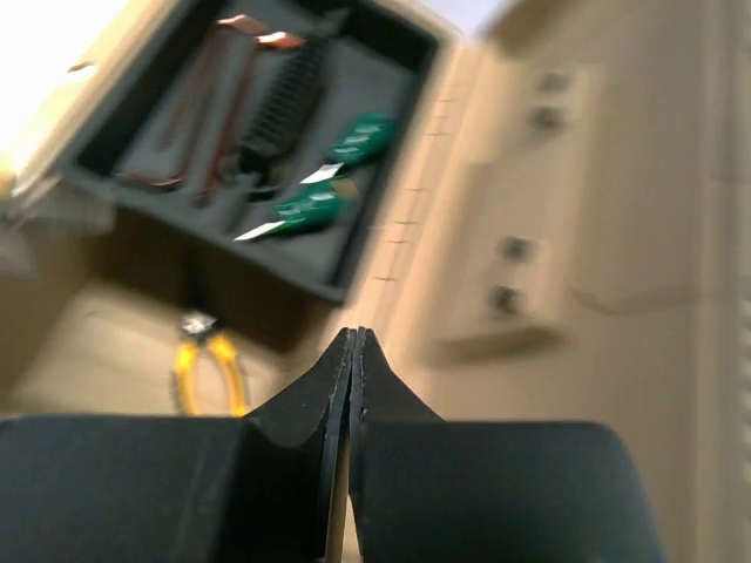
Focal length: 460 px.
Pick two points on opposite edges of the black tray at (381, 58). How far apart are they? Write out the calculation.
True size ≈ 19.3 cm
Opposite edges: (141, 56), (390, 170)
Apparent size = √((390 - 141)² + (170 - 56)²) = 274 px
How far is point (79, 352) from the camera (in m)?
0.398
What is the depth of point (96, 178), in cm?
31.1
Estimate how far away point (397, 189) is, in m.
0.357
